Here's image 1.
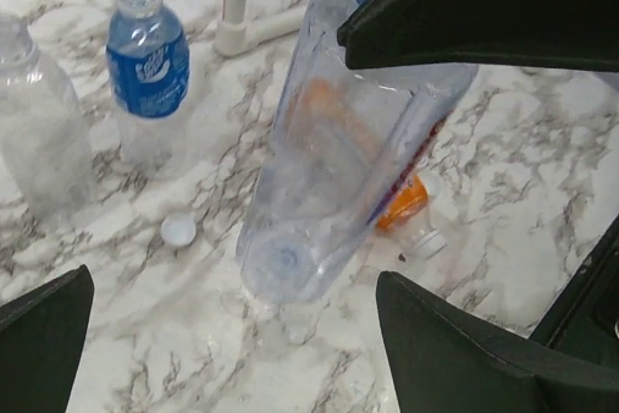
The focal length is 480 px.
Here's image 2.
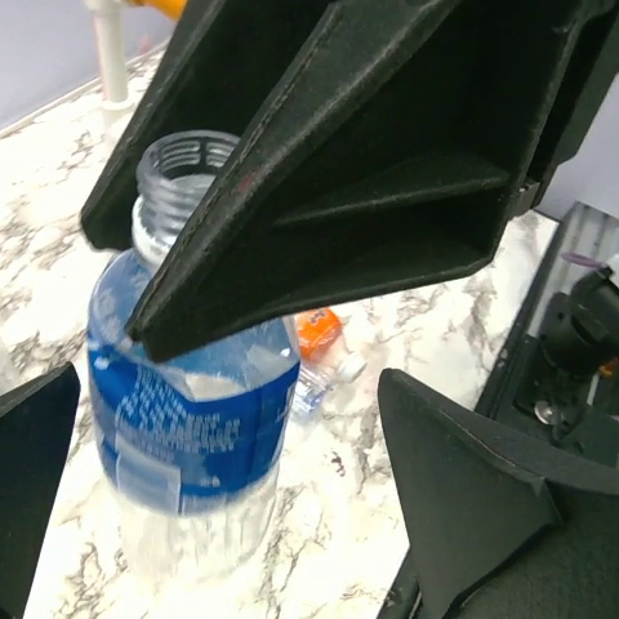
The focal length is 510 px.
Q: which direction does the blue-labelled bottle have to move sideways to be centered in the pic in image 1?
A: right
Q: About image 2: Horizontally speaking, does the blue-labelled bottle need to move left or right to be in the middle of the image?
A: right
